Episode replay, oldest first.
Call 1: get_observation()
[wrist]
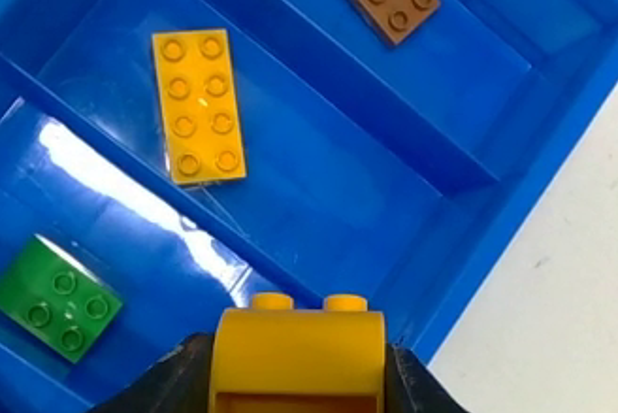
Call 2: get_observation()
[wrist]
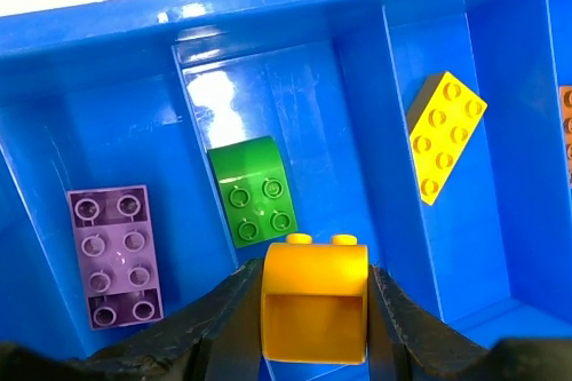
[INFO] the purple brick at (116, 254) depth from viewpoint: 19.2 centimeters
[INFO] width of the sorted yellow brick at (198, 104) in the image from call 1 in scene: 3.1 centimeters
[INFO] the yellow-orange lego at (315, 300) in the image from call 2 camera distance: 13.9 centimeters
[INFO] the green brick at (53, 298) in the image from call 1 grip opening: 4.6 centimeters
